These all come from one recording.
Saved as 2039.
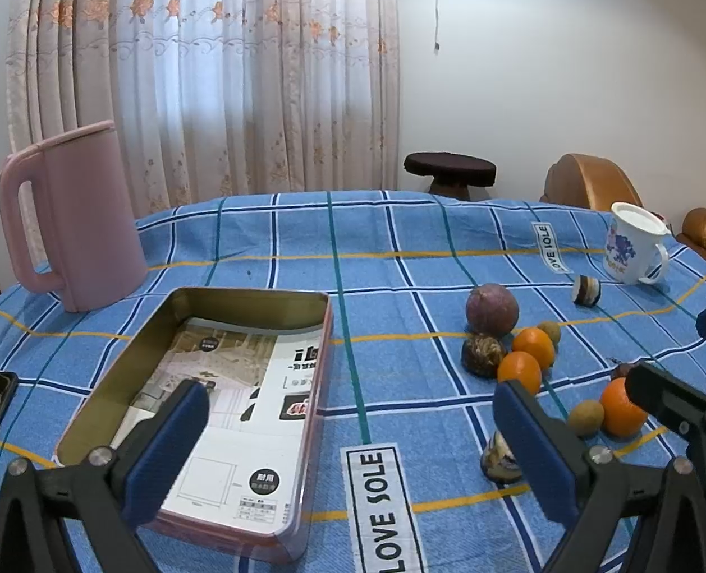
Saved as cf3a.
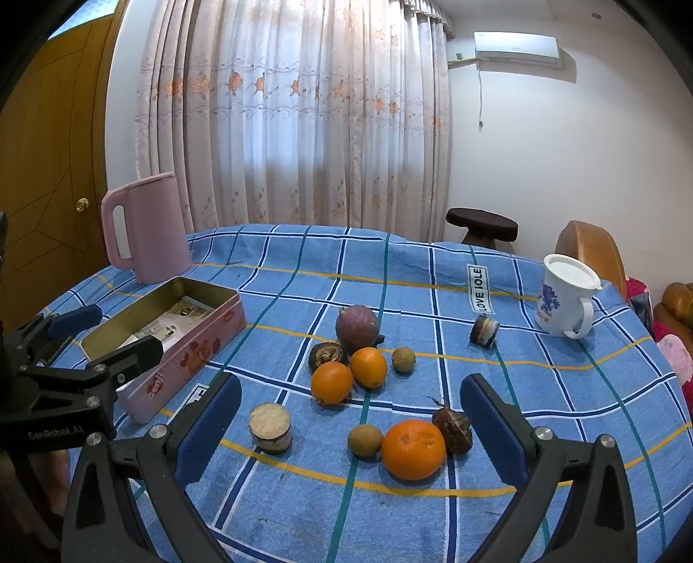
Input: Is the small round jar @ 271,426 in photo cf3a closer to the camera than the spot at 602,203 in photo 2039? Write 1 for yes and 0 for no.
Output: 1
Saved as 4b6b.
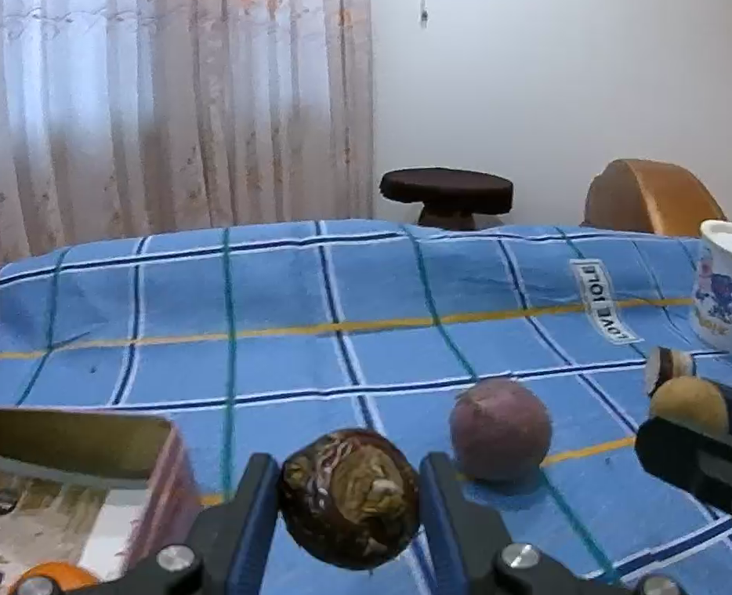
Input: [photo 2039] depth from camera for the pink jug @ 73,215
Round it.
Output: ~28 centimetres
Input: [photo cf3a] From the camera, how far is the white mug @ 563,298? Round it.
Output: ~28 centimetres
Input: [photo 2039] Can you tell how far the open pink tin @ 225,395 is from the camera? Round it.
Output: ~24 centimetres
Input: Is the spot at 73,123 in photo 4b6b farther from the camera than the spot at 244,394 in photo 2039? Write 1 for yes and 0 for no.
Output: 1
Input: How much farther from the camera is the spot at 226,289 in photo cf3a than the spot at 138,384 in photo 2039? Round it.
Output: 9 centimetres
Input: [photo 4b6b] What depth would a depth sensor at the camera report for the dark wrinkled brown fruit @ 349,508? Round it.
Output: ~11 centimetres
